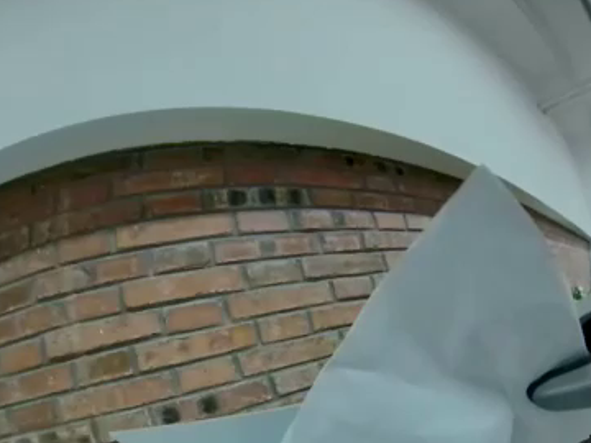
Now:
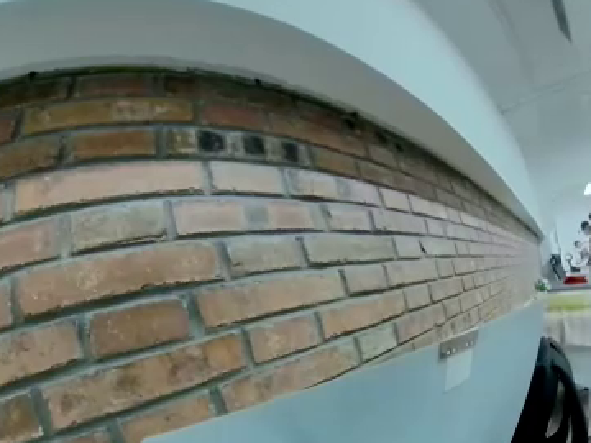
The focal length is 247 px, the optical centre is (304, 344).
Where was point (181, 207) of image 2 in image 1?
[218, 245]
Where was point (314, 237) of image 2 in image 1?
[310, 258]
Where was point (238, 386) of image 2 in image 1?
[250, 356]
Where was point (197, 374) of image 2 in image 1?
[225, 346]
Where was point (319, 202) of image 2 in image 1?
[316, 232]
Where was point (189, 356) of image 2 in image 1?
[221, 335]
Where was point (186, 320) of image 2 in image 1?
[220, 314]
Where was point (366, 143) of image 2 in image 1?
[364, 175]
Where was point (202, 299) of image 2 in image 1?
[231, 301]
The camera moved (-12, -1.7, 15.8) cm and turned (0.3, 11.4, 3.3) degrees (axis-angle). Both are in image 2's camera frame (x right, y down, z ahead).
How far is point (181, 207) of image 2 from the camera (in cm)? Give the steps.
In image 1: (218, 245)
Lens distortion: too large to triangulate
Depth ≈ 25.8 cm
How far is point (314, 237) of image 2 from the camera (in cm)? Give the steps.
In image 1: (310, 258)
Lens distortion: too large to triangulate
Depth ≈ 36.9 cm
